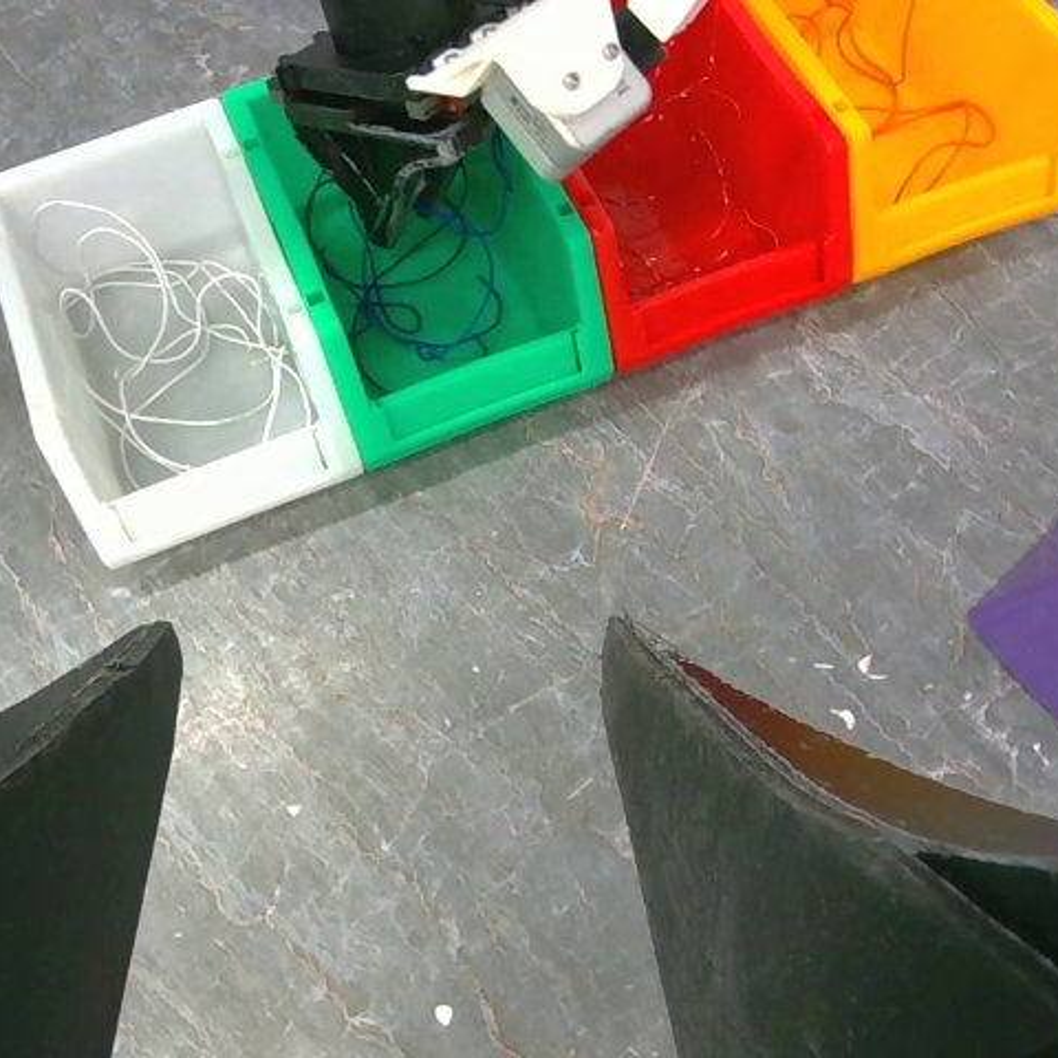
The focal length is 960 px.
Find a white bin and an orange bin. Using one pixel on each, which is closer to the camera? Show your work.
White bin: pixel (157, 494), depth ≈ 40.7 cm
Orange bin: pixel (948, 82), depth ≈ 47.7 cm
Compare the depths: 40.7 < 47.7
Answer: white bin
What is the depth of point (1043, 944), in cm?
4.9
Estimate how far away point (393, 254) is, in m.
0.491
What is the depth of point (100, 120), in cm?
54.4
